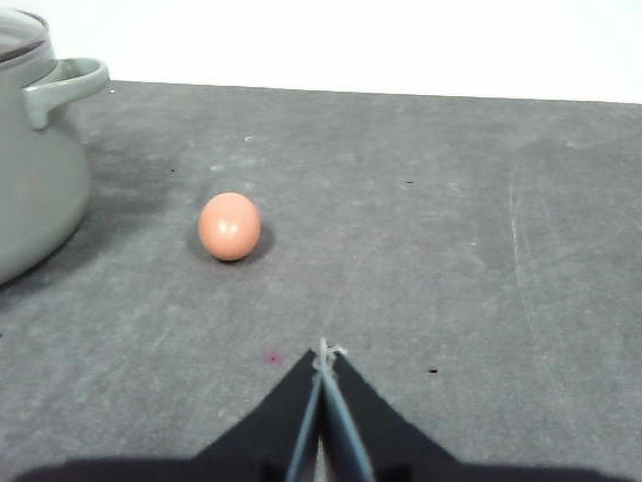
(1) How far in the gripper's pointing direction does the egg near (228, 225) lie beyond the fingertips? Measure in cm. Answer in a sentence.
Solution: The forward distance from the fingertips along the gripper's pointing direction to the egg near (228, 225) is 22.0 centimetres.
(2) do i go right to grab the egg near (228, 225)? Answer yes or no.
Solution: No
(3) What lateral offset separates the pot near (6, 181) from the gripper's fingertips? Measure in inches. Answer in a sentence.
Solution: Taken left-right from the claw, the pot near (6, 181) is located 7.1 inches to the left.
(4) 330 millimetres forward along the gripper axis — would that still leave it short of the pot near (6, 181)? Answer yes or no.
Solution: No
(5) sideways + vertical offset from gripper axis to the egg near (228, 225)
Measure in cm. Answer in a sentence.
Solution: In the tool frame, pointing the fingers straight at the egg near (228, 225) calls for a shift of 6.6 centimetres to the left and 3.2 centimetres down.
